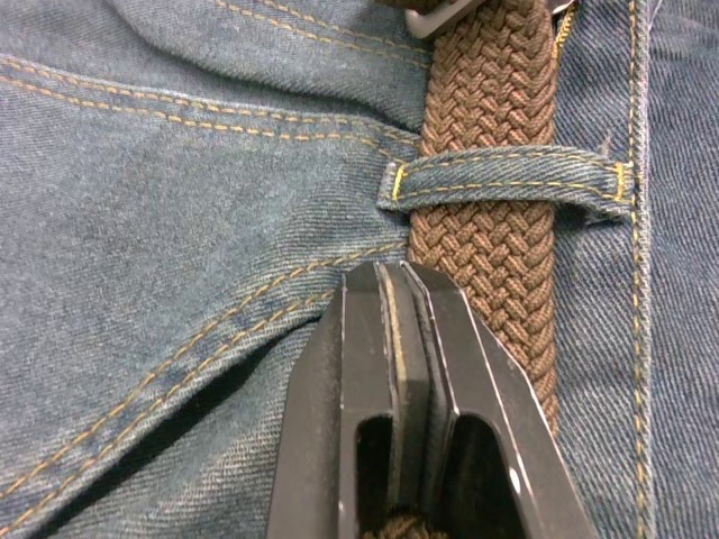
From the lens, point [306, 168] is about 10.6 centimetres away.
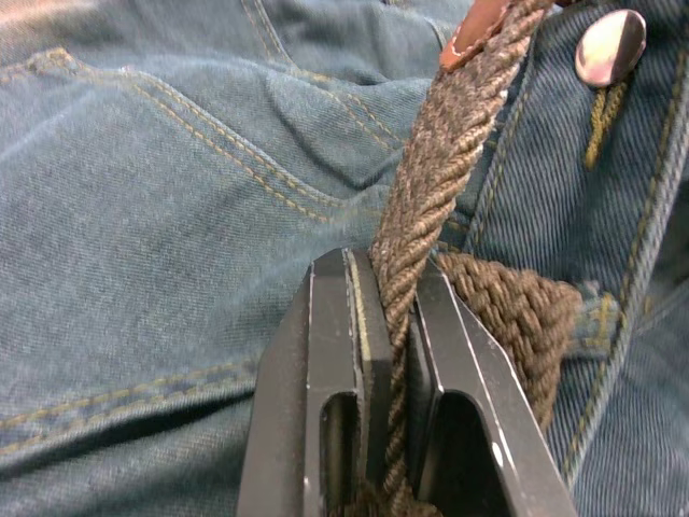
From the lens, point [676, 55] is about 8.7 centimetres away.
